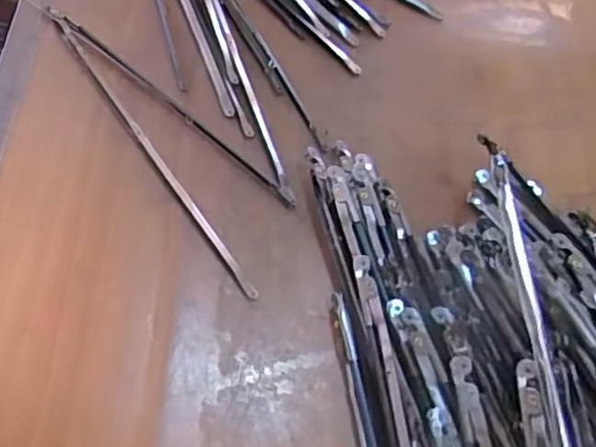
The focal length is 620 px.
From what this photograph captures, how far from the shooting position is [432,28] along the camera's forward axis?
36.6 centimetres

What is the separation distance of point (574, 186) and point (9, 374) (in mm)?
271

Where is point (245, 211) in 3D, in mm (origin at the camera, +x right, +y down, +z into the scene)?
(-25, -6, 280)

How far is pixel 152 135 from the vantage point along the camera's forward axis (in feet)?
0.943

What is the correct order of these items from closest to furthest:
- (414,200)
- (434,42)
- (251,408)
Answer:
1. (251,408)
2. (414,200)
3. (434,42)

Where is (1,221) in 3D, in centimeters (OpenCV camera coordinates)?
(-12.9, 0.0, 25.3)

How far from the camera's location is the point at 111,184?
273 mm

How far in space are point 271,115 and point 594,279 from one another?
0.148m

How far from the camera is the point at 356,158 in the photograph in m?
0.301

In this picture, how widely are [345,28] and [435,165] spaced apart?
0.300 feet

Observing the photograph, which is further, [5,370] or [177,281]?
[177,281]

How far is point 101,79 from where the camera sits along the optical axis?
29.5 centimetres

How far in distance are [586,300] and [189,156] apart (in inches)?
6.52

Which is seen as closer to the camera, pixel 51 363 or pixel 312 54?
pixel 51 363

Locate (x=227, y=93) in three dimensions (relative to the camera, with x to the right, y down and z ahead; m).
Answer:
(-0.036, -0.065, 0.307)

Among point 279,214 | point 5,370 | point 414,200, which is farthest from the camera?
point 414,200

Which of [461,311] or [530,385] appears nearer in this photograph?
[530,385]

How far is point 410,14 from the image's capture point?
36.5 cm

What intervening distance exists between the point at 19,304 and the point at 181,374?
0.070 metres

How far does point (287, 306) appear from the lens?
10.62 inches

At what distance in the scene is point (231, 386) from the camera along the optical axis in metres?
0.248

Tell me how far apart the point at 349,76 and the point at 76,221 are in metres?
0.162

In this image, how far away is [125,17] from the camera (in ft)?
1.044
